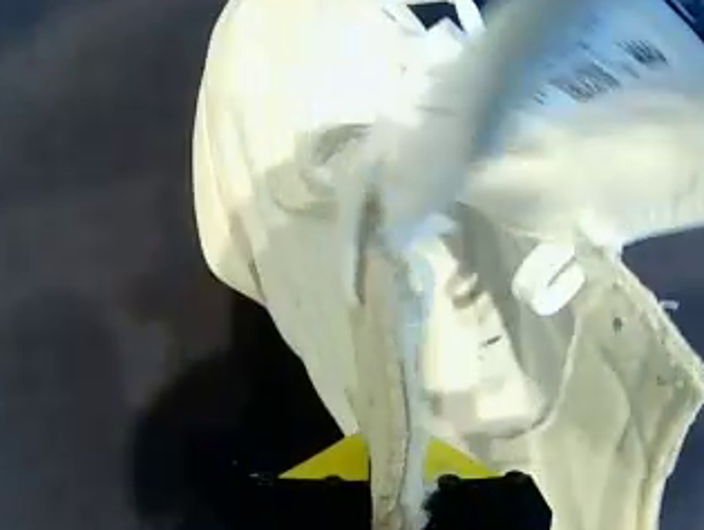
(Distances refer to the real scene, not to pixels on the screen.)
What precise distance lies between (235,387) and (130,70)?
0.543 ft

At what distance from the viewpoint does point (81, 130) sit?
0.672 feet

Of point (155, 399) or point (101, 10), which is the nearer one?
point (155, 399)

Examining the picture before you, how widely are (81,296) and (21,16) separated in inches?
7.70

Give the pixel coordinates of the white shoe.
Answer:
[356,195]

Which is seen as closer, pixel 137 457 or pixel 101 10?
pixel 137 457

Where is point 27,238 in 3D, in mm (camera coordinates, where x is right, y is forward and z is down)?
(-162, 195, -12)

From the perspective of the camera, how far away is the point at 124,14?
0.217 m

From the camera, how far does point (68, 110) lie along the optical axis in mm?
207

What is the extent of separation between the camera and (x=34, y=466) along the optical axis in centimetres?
17.7

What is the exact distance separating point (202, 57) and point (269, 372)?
154 millimetres

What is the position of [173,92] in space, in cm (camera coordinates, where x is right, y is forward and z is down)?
(-8.9, 20.9, -8.3)

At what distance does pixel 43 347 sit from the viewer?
18.7cm

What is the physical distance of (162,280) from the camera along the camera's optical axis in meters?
0.194

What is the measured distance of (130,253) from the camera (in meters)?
0.196

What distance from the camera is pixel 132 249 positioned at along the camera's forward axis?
0.196m

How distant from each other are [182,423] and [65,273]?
0.088 meters

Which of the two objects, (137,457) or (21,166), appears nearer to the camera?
(137,457)
